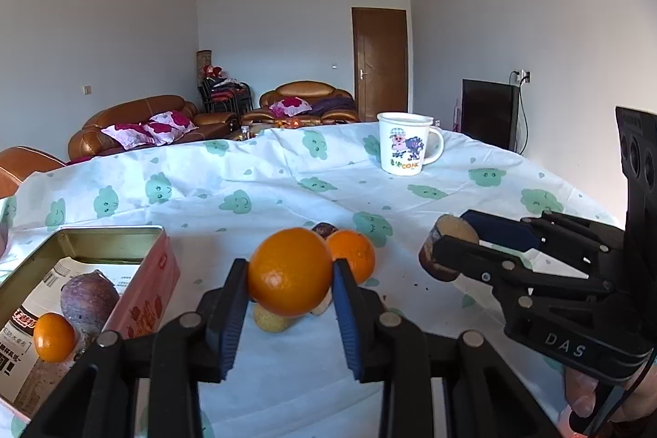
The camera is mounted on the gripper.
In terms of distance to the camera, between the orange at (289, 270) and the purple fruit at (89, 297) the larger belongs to the purple fruit.
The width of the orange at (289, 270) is 0.034 meters.
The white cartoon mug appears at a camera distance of 0.421 meters.
